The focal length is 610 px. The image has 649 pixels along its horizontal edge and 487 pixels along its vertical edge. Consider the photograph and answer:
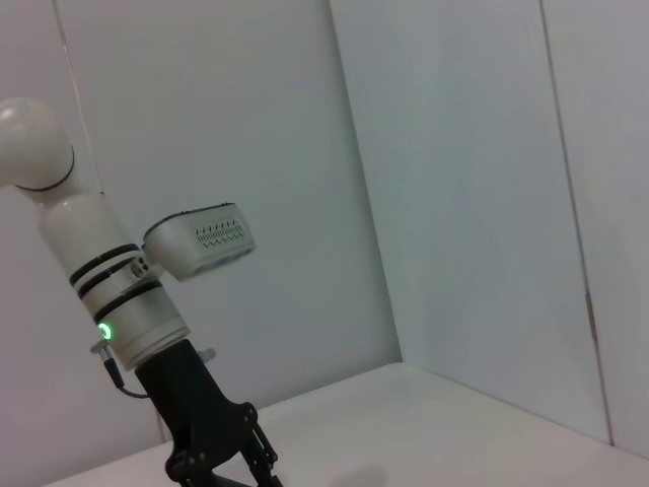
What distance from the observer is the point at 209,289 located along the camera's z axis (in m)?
0.878

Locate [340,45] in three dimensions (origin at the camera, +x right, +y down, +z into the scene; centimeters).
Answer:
(1.3, -29.2, 90.2)

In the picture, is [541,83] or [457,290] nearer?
[541,83]

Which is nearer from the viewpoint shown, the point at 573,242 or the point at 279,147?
the point at 573,242

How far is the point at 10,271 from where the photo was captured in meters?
0.762

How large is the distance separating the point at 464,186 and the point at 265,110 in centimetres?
32.1

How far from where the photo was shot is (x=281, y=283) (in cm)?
92.6

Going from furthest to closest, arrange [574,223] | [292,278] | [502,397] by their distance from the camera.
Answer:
[292,278]
[502,397]
[574,223]

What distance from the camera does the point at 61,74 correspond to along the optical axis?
2.483 ft

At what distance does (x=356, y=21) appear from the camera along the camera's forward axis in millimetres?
850

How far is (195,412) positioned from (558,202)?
0.383m

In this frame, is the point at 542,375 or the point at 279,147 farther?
the point at 279,147

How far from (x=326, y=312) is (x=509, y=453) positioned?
1.290 feet

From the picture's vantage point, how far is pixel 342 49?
0.901 metres

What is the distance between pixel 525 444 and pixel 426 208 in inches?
12.30

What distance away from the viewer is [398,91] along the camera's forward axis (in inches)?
31.62

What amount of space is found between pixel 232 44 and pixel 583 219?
52.3 centimetres

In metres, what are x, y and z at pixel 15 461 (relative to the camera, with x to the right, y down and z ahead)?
(-0.402, 0.275, 0.788)

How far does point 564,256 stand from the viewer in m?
0.601

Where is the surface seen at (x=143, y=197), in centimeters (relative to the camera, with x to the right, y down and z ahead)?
(-25.0, -6.4, 82.2)

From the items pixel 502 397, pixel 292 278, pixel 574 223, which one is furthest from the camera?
pixel 292 278

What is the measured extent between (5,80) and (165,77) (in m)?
0.187

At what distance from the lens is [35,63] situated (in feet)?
2.440
